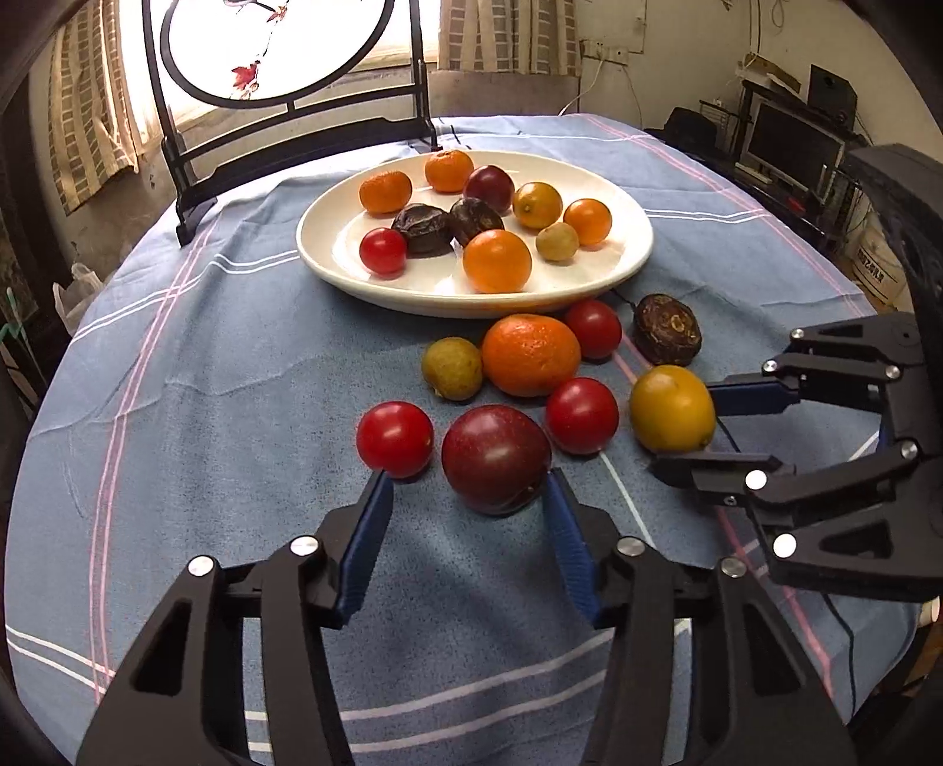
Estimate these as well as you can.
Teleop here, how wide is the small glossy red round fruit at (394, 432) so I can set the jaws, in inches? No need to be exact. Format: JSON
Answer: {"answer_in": 1}
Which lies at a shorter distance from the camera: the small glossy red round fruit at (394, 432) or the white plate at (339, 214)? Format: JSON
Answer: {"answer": "small glossy red round fruit"}
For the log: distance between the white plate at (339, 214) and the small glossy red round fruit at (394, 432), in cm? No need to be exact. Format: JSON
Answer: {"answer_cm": 22}
